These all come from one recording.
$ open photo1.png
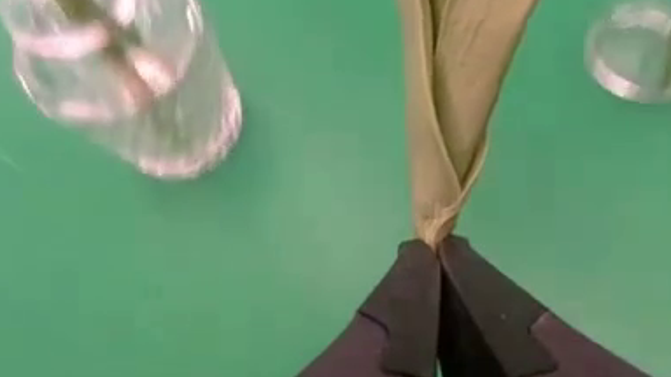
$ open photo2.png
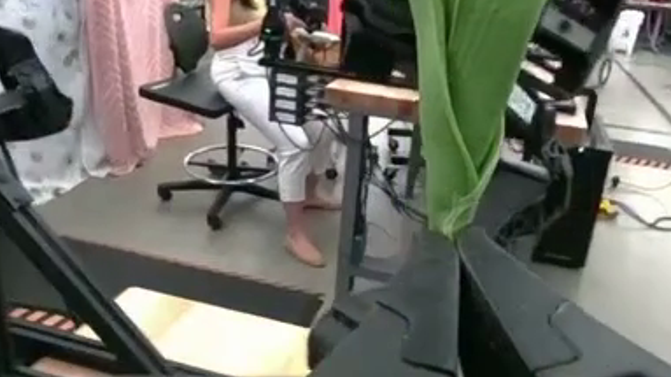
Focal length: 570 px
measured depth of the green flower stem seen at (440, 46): 108 millimeters
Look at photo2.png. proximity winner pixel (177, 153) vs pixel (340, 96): pixel (340, 96)
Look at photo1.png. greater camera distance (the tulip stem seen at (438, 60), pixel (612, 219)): pixel (612, 219)
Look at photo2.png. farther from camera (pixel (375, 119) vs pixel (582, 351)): pixel (375, 119)
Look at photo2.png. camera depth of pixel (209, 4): 2105 millimeters
